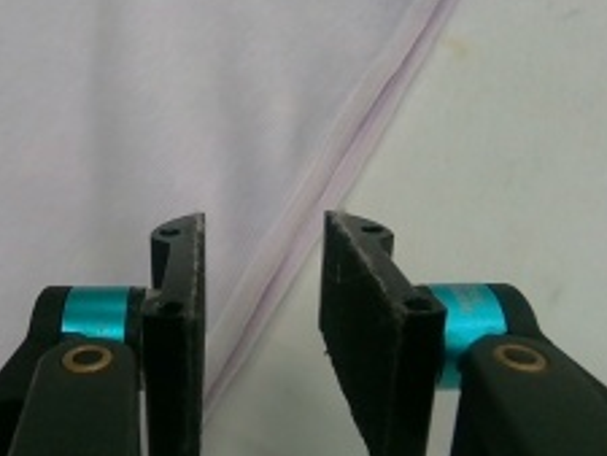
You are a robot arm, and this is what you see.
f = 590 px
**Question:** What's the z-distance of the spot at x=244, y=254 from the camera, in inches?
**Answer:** 5.9

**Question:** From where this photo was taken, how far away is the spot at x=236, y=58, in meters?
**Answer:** 0.192

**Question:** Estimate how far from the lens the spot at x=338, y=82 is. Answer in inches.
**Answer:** 7.2

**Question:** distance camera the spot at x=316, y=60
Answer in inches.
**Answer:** 7.5

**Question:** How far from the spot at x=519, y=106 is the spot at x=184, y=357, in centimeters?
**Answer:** 13.7

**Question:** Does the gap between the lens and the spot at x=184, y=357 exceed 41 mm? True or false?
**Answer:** True.

